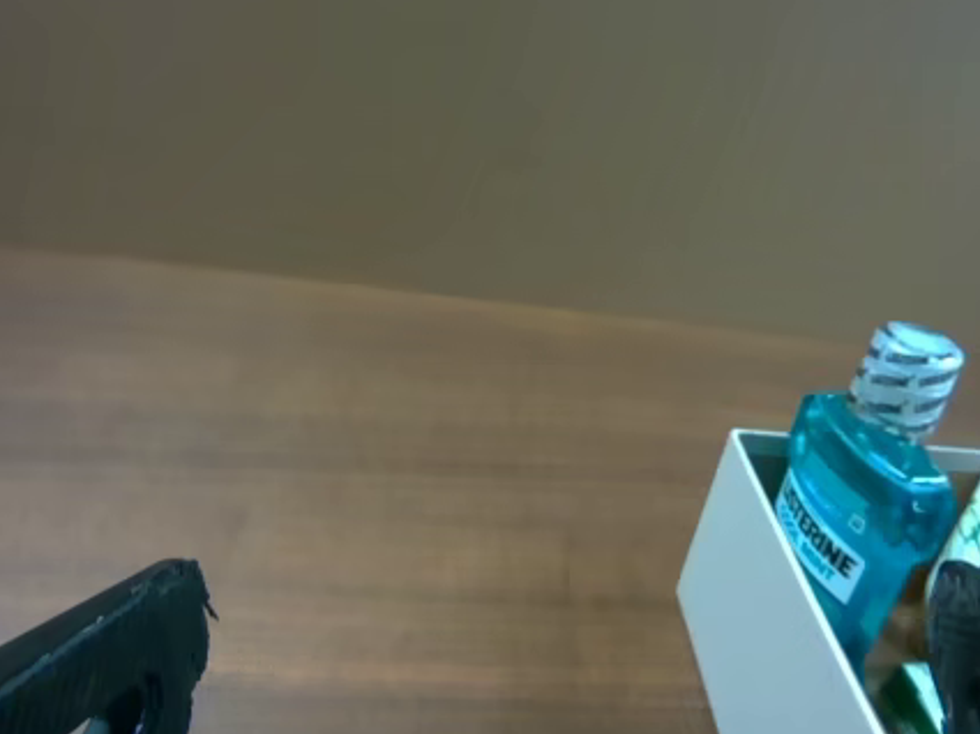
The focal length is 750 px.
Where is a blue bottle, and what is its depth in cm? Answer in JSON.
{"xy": [863, 504], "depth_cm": 27.1}
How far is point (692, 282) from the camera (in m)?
0.64
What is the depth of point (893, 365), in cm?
26.4
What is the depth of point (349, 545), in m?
0.36
